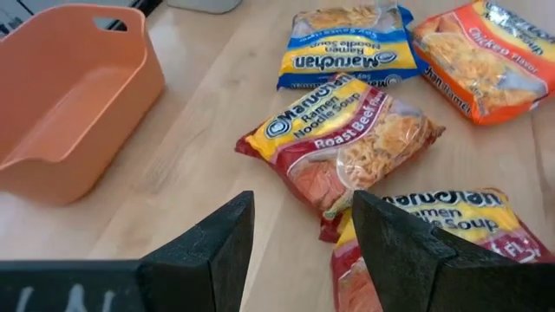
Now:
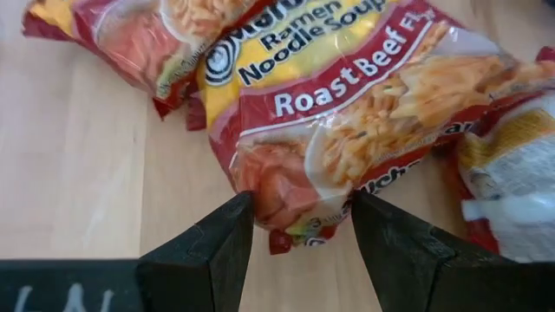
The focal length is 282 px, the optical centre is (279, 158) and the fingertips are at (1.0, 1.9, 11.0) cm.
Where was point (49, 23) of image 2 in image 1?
[254, 148]
